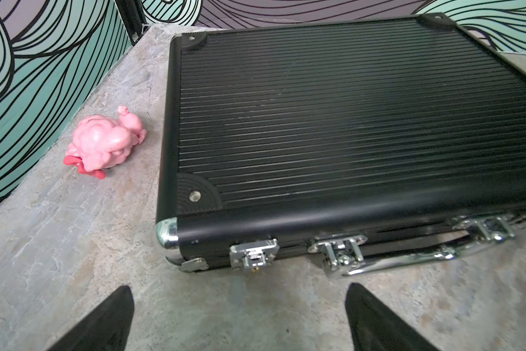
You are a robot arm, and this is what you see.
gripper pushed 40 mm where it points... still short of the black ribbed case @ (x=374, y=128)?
yes
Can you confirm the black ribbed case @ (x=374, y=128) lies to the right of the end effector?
yes
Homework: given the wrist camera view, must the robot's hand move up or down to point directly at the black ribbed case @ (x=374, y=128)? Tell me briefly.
In the picture, up.
